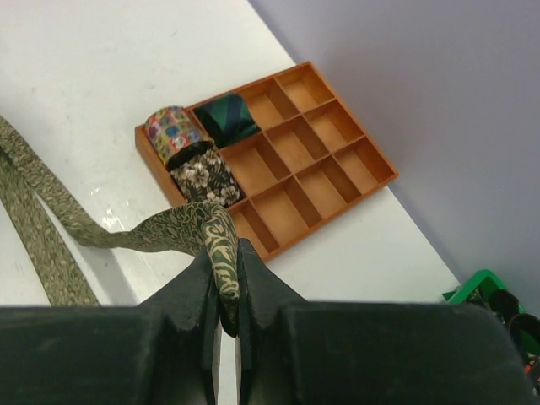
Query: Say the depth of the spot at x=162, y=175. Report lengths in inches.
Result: About 19.7 inches.
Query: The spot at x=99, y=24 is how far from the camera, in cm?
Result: It's roughly 61.9 centimeters from the lens.
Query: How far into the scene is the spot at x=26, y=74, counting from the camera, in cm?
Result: It's about 53.7 centimeters away.
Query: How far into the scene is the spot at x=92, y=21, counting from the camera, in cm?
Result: Looks like 61.6 centimeters.
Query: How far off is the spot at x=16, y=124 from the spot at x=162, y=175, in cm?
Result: Around 23.5 centimeters.
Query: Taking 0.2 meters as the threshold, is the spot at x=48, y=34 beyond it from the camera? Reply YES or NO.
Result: YES
